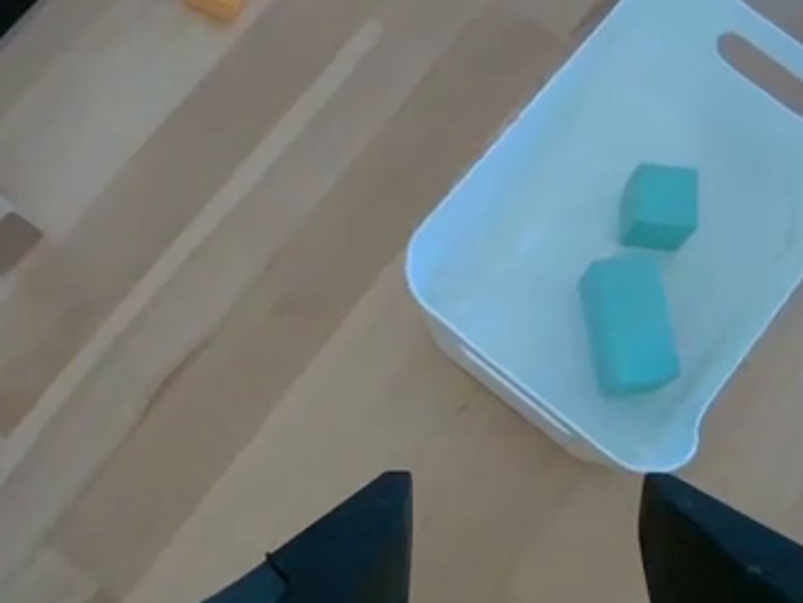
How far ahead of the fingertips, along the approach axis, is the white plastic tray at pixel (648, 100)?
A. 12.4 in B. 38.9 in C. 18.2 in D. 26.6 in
A
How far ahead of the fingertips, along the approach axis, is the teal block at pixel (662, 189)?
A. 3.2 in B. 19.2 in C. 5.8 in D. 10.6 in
D
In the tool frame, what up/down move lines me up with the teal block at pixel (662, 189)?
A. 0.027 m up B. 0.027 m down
A
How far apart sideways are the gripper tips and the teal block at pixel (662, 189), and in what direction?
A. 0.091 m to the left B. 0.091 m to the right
B
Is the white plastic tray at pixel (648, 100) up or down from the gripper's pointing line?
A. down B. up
B
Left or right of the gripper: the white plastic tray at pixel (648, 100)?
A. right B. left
A
